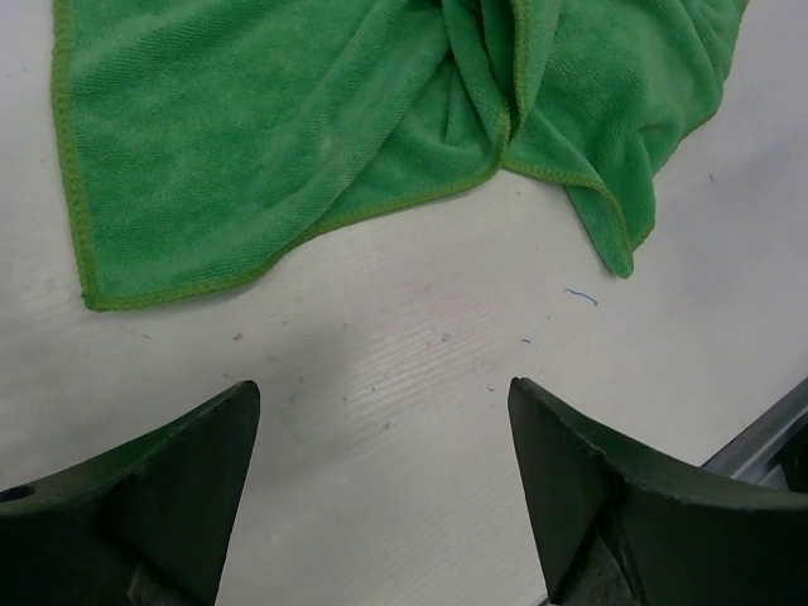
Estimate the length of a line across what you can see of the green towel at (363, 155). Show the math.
True size ≈ 29.5 cm
Edge pixels: (59, 155), (669, 155)
Size in the image = 669 − 59 = 610 px
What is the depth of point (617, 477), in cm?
7.8
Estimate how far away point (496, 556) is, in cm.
24.3
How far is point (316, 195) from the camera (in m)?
0.192
